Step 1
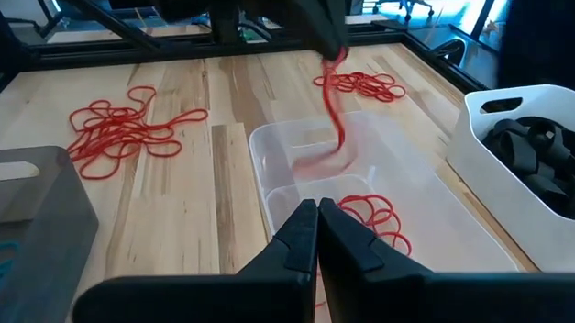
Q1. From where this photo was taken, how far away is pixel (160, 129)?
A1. 401 millimetres

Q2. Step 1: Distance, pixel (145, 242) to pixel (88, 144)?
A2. 181 millimetres

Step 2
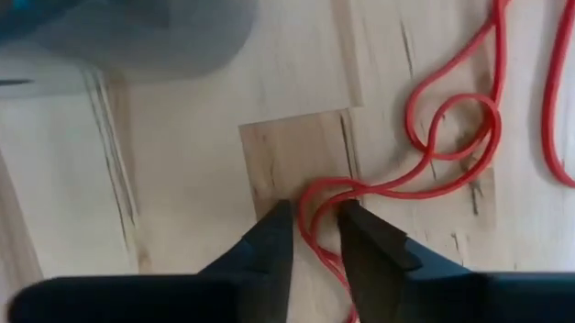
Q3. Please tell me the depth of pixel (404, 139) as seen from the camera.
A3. 101 millimetres

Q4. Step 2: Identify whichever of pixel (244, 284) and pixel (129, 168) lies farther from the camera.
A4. Pixel (129, 168)

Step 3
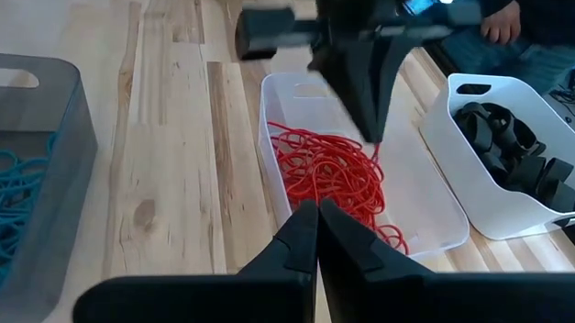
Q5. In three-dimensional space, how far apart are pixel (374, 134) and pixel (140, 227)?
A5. 209 millimetres

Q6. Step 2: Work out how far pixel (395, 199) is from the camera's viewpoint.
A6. 105 millimetres

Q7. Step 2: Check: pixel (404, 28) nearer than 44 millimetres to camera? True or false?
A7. False

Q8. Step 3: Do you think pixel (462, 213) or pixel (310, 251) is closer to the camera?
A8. Pixel (310, 251)

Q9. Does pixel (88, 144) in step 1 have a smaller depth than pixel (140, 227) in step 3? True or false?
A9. False

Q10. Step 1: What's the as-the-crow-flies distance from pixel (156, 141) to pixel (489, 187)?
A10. 387 millimetres

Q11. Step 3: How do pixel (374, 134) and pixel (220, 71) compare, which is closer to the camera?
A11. Pixel (374, 134)

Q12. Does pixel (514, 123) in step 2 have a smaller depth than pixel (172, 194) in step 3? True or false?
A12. True

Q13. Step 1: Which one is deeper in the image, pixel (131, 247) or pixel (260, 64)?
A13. Pixel (260, 64)

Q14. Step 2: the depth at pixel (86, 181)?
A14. 107 millimetres

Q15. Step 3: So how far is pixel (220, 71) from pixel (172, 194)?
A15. 190 millimetres

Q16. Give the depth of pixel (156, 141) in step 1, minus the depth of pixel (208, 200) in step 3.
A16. 99 millimetres

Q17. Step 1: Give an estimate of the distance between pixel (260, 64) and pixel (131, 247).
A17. 388 millimetres

